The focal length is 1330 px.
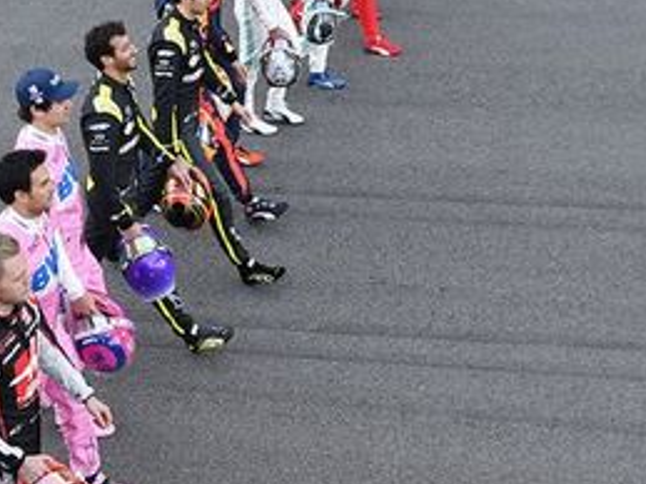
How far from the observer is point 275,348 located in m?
7.19

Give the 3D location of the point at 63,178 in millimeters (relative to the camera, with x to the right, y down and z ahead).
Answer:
(-1205, -294, 6101)

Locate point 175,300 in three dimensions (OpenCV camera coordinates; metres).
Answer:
(-0.76, 0.30, 6.82)

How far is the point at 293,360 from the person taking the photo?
708 centimetres

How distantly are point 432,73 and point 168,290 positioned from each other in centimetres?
439

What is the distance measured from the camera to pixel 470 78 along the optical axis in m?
10.2

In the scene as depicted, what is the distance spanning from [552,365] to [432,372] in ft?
2.05

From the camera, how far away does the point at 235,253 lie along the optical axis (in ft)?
24.0

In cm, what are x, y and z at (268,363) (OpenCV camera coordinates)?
(-29, 63, 707)

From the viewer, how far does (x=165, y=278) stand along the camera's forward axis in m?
6.33

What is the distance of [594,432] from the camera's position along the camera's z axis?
6.61 meters

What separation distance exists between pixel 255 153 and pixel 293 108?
0.79 m

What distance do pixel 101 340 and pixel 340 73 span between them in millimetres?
4836

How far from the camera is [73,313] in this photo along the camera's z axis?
5956 millimetres

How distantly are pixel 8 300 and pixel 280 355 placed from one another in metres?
2.42

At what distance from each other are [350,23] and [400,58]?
84cm

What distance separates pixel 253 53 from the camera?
9191 mm

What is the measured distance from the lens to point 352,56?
34.6ft
